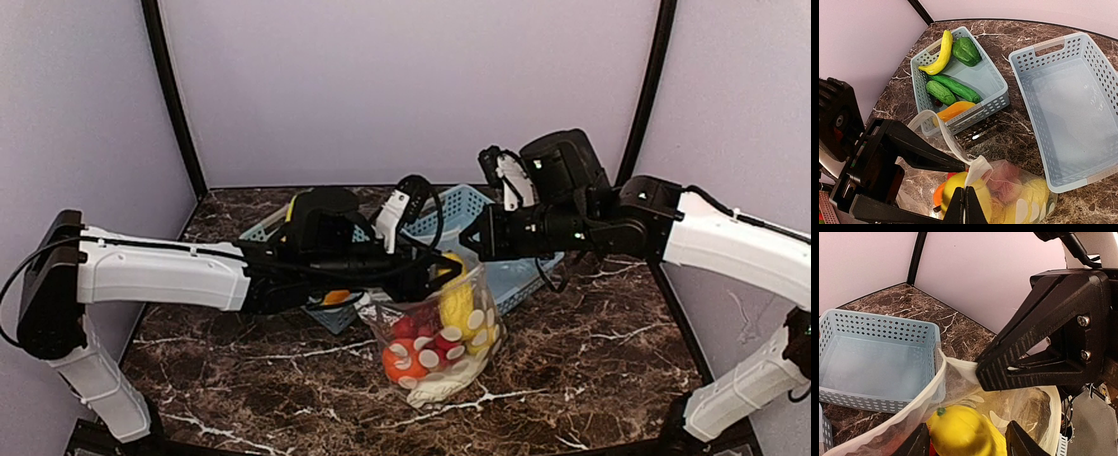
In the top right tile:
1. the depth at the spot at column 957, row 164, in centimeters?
13.8 cm
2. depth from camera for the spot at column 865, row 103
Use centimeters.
62.0 cm
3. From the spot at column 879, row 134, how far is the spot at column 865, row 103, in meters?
0.613 m
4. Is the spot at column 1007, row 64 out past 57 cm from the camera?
no
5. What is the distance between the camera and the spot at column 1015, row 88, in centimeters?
38.6 cm
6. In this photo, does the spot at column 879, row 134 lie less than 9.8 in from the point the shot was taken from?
yes
